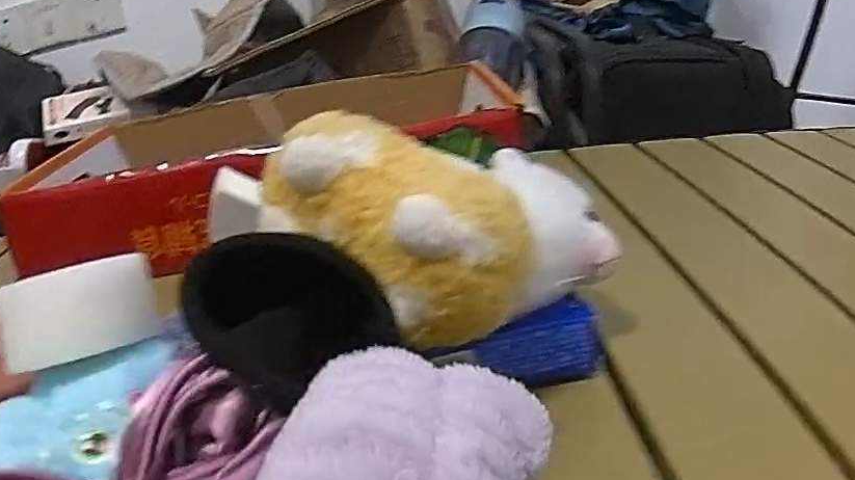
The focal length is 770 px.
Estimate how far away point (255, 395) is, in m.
0.191
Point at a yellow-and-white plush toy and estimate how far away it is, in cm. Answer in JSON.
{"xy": [436, 232], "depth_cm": 22.6}
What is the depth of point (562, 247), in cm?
26.3
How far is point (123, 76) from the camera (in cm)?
80.1
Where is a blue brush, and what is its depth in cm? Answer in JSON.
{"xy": [540, 350], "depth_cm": 27.6}
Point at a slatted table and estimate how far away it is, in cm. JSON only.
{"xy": [850, 375], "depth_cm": 25.5}
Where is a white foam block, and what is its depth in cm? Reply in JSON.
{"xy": [71, 308], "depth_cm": 24.5}
